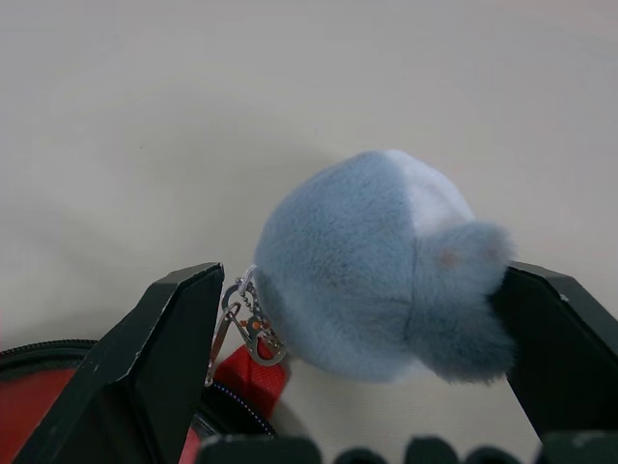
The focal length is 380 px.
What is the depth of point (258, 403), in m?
0.137
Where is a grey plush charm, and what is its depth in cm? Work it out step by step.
Position in the image: (376, 265)
Opposite edges: (256, 266), (507, 266)
Apparent size = 507 - 256 = 251 px
Physical size ≈ 6.2 cm
Distance = focal length * physical size / apparent size = 380 * 6.2 / 251 = 9.4 cm
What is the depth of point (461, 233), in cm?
8.7
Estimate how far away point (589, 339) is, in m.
0.064
